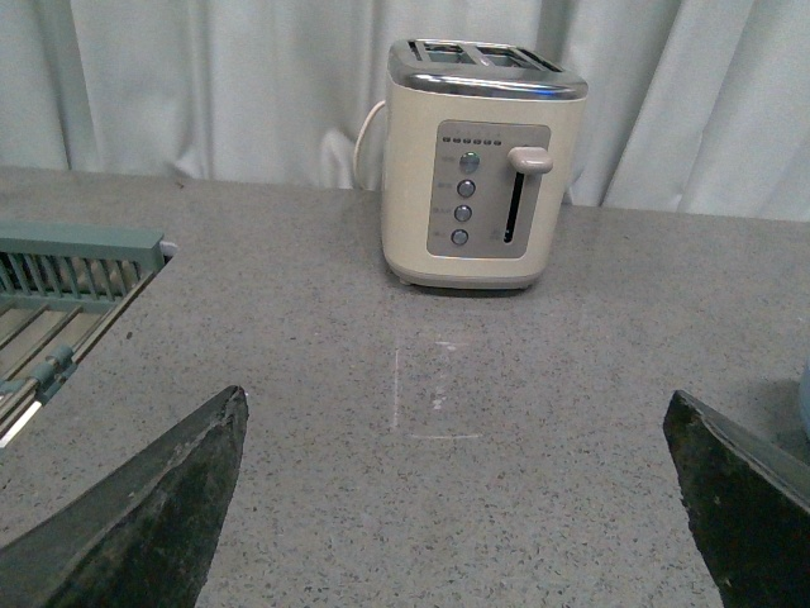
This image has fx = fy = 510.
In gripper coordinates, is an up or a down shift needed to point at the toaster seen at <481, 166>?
Shift down.
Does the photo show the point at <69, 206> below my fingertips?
No.
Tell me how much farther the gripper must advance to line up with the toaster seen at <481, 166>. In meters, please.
That'd be 0.309 meters.
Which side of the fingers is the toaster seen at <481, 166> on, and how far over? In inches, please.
1.9 inches right, roughly.
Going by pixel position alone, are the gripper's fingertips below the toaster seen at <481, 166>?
Yes.
